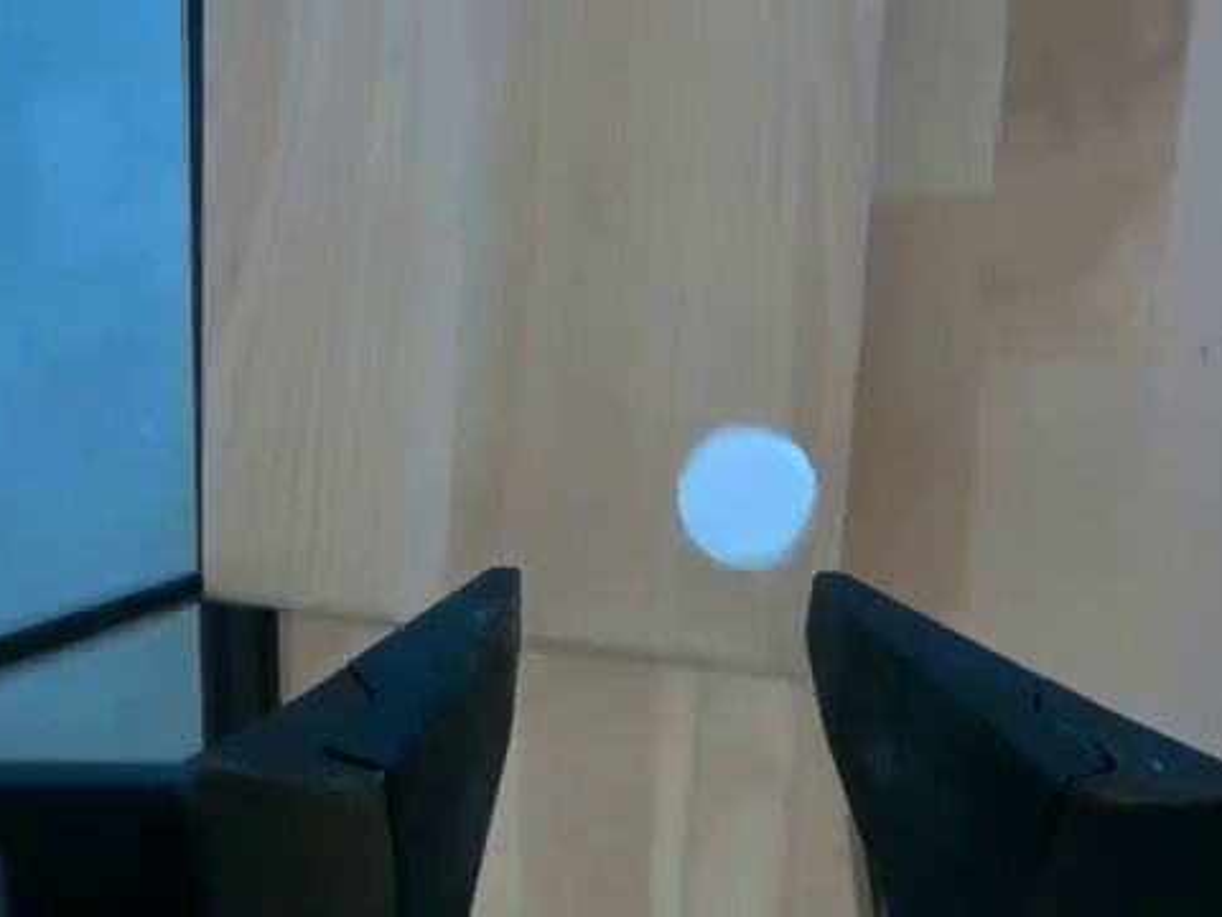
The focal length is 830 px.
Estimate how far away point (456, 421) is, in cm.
24.7
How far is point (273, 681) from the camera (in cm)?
31.1
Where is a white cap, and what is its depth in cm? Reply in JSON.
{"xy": [749, 487], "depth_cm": 16.0}
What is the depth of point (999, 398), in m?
0.257
